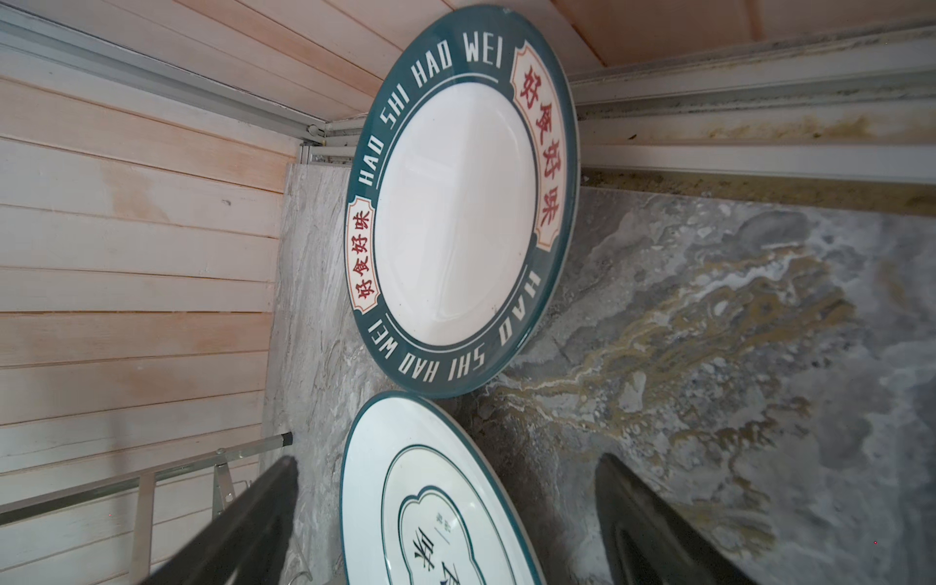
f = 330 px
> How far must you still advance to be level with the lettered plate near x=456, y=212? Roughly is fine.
13 cm
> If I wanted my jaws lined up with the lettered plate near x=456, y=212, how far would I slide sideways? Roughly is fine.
Right 1 cm
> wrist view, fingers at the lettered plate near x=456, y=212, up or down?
Up
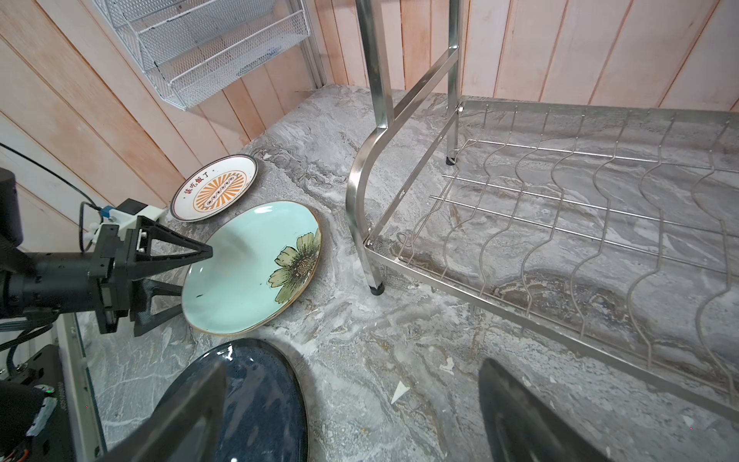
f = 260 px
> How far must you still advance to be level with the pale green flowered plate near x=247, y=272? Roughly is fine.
23 cm
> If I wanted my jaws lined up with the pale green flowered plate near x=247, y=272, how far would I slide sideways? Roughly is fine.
Left 14 cm
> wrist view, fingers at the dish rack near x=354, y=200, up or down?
Up
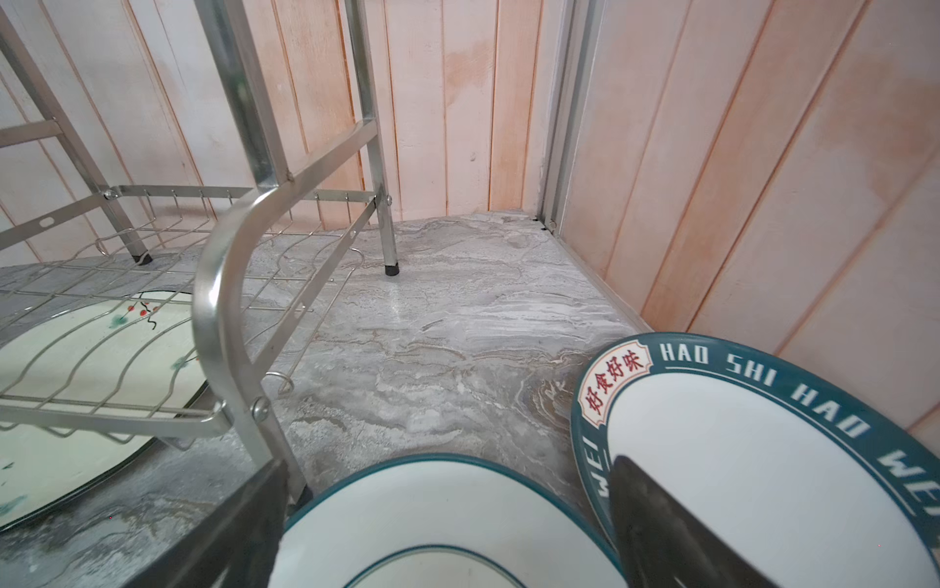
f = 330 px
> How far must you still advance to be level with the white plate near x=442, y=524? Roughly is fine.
4 cm
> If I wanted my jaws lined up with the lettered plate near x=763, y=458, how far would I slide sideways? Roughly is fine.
Right 19 cm
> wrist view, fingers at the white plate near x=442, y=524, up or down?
Down
